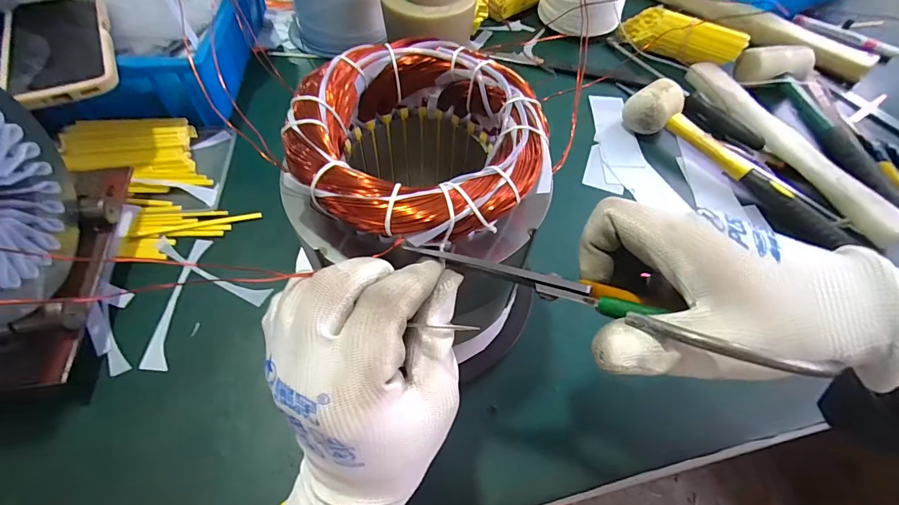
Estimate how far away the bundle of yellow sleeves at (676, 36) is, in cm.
54.9
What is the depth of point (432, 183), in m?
0.216
